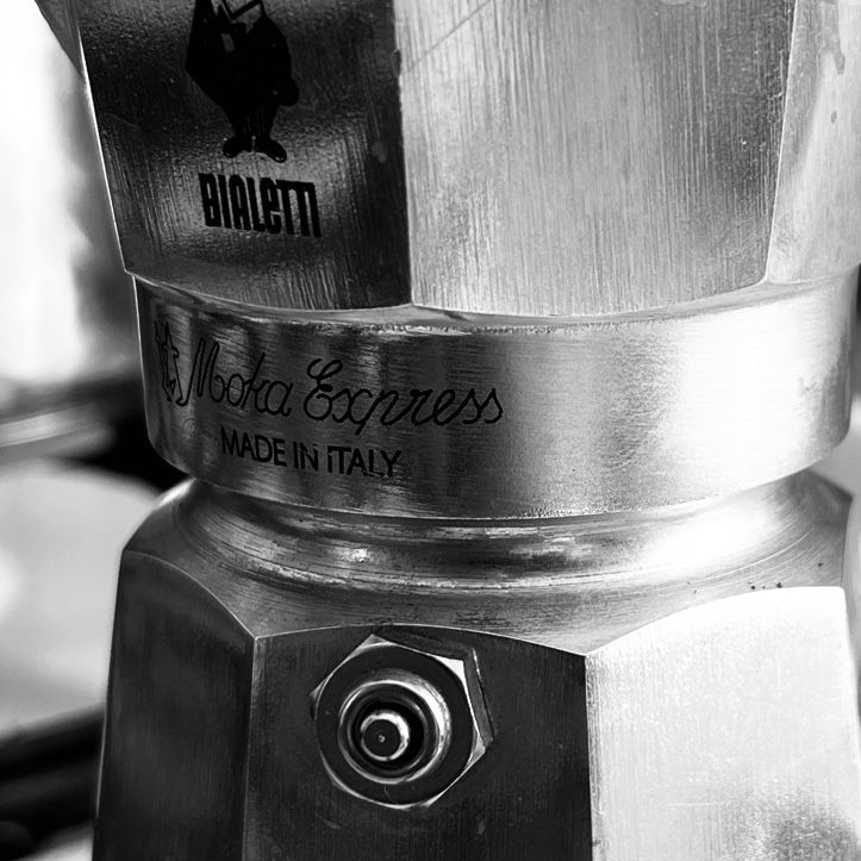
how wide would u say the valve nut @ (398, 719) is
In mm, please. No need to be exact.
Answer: 13 mm
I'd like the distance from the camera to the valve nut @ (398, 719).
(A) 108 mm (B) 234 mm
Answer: (B) 234 mm
